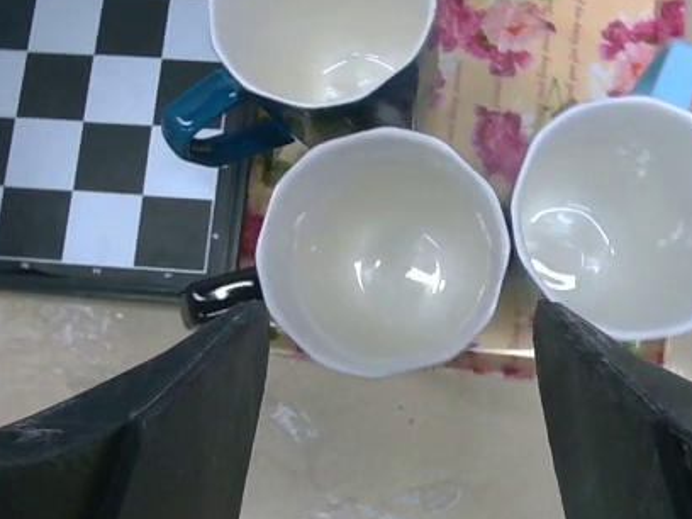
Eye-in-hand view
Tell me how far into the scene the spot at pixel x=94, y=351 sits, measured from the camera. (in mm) about 349 millimeters
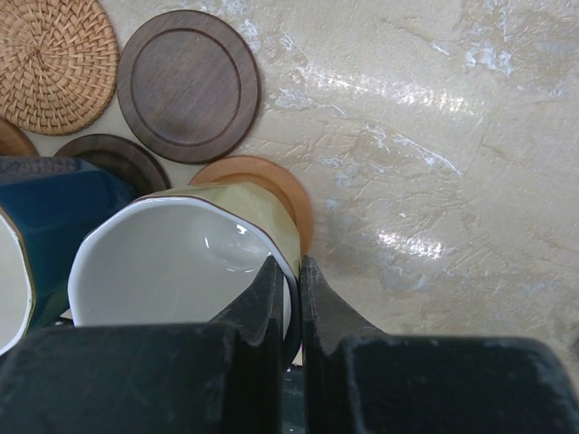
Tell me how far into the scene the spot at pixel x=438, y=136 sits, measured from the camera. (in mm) about 219 millimeters
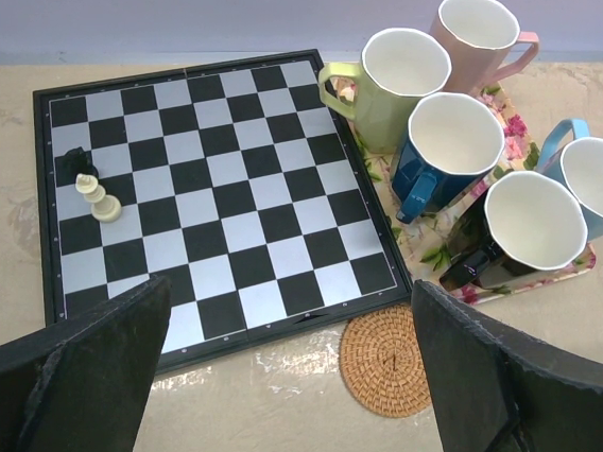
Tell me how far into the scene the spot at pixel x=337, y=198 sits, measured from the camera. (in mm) about 415 millimeters
